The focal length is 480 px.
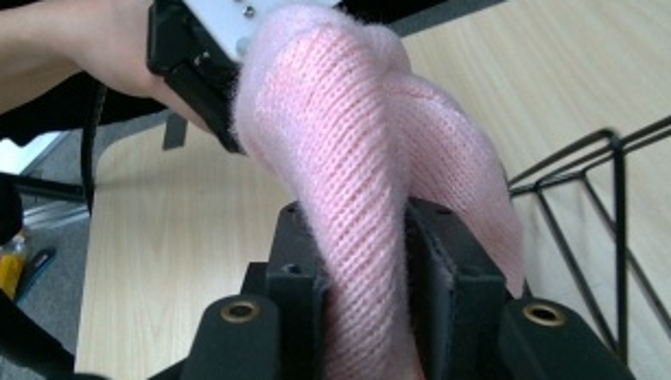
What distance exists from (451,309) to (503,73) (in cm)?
35.5

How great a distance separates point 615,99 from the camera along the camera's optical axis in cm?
35.3

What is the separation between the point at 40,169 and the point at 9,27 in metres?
1.42

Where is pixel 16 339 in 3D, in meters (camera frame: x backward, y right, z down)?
(-0.517, -0.362, 0.170)

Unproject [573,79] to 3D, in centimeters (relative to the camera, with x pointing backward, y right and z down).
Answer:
(-37.2, 18.2, -8.4)

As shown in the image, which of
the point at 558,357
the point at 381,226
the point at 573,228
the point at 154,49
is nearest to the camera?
the point at 558,357

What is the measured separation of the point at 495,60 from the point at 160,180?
30.4cm

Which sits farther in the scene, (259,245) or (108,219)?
(108,219)

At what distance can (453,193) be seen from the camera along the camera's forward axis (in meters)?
0.12

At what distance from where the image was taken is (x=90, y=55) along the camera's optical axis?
25.8cm

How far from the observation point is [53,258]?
1281mm

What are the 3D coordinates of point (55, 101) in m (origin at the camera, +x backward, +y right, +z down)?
(-1.211, -0.731, -0.231)

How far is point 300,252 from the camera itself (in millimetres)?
85

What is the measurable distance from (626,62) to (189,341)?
1.258ft

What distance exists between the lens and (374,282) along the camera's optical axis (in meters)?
0.08

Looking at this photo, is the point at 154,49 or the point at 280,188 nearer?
the point at 154,49

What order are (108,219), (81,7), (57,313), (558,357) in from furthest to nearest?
(57,313)
(108,219)
(81,7)
(558,357)

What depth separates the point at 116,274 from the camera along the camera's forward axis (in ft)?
1.22

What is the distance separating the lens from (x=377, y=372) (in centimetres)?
8.0

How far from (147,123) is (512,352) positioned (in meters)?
1.48

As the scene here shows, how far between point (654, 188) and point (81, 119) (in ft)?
4.34

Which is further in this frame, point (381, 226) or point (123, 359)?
point (123, 359)

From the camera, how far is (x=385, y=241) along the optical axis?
3.19 inches
